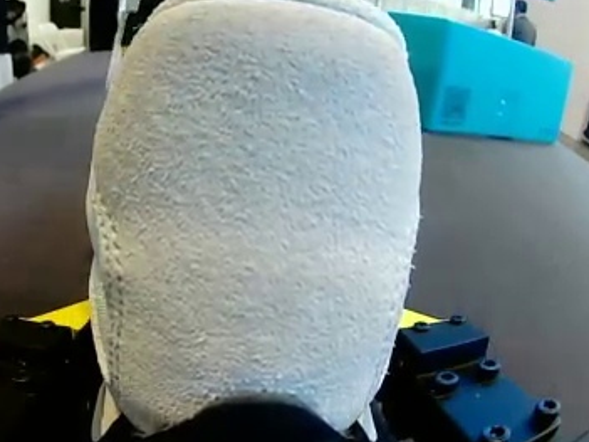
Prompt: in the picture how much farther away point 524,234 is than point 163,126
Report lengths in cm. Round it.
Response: Seen from the camera, point 524,234 lies further off than point 163,126 by about 19 centimetres.

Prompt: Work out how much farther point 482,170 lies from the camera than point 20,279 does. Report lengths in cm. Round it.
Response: Point 482,170 is farther from the camera than point 20,279 by 19 centimetres.

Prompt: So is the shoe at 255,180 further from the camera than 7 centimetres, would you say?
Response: nope

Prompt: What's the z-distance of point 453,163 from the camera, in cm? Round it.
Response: From the viewpoint of this photo, point 453,163 is 33 centimetres away.

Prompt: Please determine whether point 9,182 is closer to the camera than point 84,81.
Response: yep

